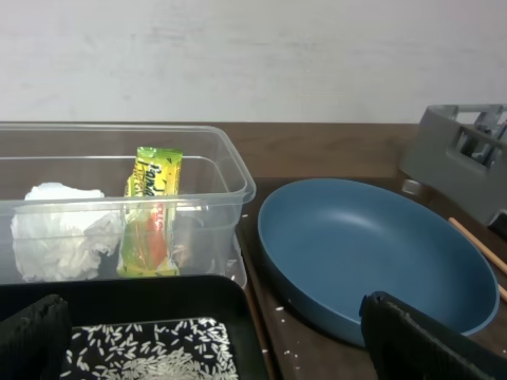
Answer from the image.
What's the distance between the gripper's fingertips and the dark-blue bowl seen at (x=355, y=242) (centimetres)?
31.1
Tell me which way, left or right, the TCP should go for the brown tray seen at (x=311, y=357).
right
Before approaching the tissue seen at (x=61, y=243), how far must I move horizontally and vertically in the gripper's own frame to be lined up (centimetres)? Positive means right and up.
(-10.7, -6.8)
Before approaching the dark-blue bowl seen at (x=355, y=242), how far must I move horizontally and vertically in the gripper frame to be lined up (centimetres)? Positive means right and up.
(15.1, -13.8)
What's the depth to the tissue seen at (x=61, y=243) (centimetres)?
24.1
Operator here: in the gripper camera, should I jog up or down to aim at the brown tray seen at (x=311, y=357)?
down
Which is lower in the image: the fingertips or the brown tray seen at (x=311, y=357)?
the brown tray seen at (x=311, y=357)
